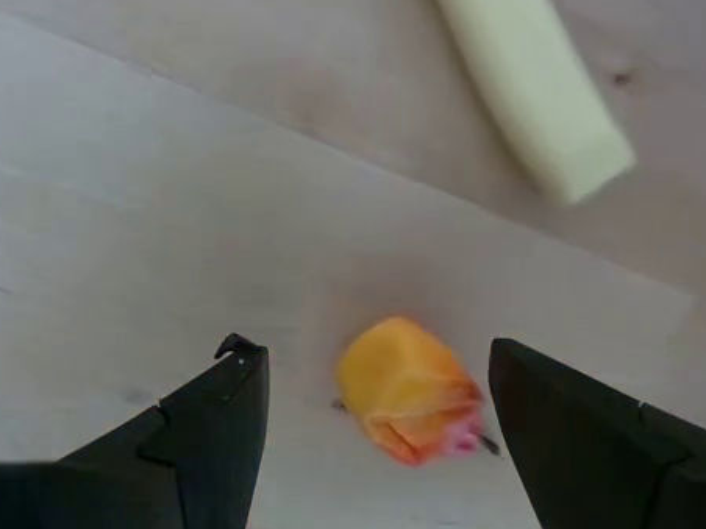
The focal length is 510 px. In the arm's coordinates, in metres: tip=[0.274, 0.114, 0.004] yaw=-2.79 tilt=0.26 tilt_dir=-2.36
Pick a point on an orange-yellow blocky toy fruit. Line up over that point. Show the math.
Orange-yellow blocky toy fruit: pixel (411, 395)
Going straight down, the gripper lands at: (377, 357)
Gap right in the picture ≈ 0.002 m
Gap up in the picture ≈ -0.003 m
Picture right, in the arm's axes = (cos(yaw), sin(yaw)) = (cos(-2.79), sin(-2.79)) = (-0.939, -0.344)
Picture up, in the arm's axes = (-sin(yaw), cos(yaw)) = (0.344, -0.939)
Move = gap right × picture right + gap up × picture up = 0.002 × (-0.939, -0.344) + (-0.003) × (0.344, -0.939) = (-0.003, 0.002) m
New position = tip + move = (0.274, 0.114) + (-0.003, 0.002) = (0.271, 0.116) m
Length of the move = √((-0.003)² + 0.002²) = 0.004 m
Lined up to begin with (within 0.02 m)? 0.004 < 0.02, so yes
